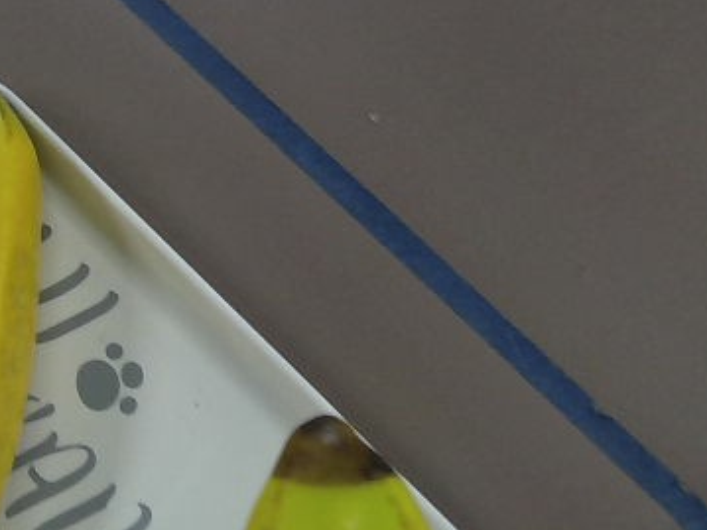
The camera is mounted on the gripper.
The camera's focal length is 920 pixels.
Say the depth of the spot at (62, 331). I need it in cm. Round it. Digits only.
26
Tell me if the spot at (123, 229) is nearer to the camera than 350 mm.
Yes
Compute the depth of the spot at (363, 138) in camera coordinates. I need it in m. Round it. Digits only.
0.29
